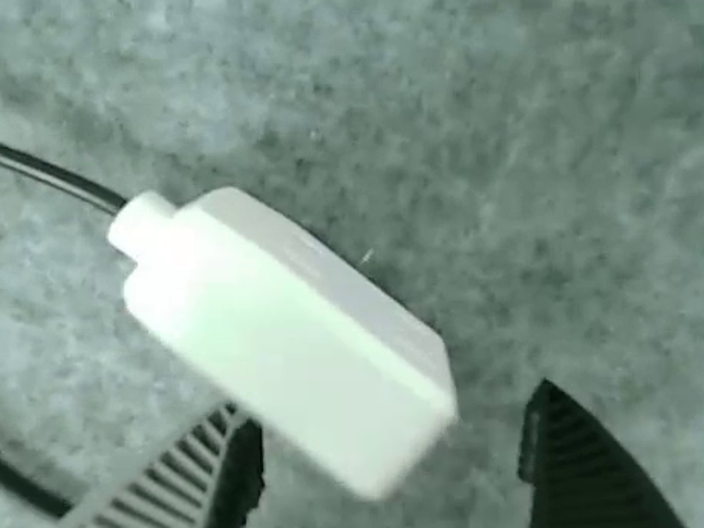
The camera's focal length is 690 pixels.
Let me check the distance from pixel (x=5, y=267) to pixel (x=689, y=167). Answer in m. around 0.130 m
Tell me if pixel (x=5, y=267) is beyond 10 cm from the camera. yes
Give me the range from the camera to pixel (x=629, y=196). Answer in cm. around 13.3 cm
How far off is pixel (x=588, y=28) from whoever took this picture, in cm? around 12.1 cm
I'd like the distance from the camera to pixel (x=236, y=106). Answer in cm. around 12.7 cm
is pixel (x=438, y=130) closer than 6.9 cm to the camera no
